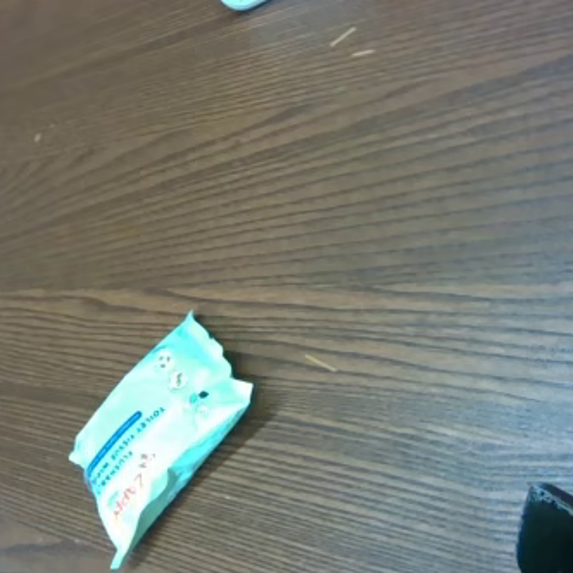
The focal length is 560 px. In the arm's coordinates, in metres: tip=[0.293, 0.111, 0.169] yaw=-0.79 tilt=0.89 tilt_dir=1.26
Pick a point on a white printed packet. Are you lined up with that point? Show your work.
White printed packet: pixel (175, 404)
Where the gripper would land if lowered vertically: (447, 508)
Gap right in the image ≈ -0.131 m
Gap up in the image ≈ 0.051 m
Image right, in the arm's axes = (cos(yaw), sin(yaw)) = (cos(-0.79), sin(-0.79)) = (0.704, -0.710)
Image up, in the arm's axes = (-sin(yaw), cos(yaw)) = (0.710, 0.704)
Move = gap right × image right + gap up × image up = -0.131 × (0.704, -0.710) + 0.051 × (0.710, 0.704) = (-0.056, 0.129) m
Target = tip + move = (0.293, 0.111) + (-0.056, 0.129) = (0.237, 0.240) m
Length of the move = √((-0.056)² + 0.129²) = 0.141 m
Lined up (within 0.02 m)? 0.141 ≥ 0.02, so no
